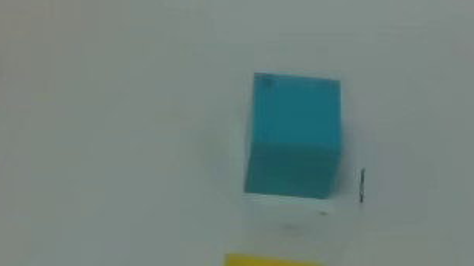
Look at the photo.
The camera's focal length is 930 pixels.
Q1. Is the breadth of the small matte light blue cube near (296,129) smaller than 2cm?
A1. No.

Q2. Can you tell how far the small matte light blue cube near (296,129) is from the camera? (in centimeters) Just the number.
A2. 41.1

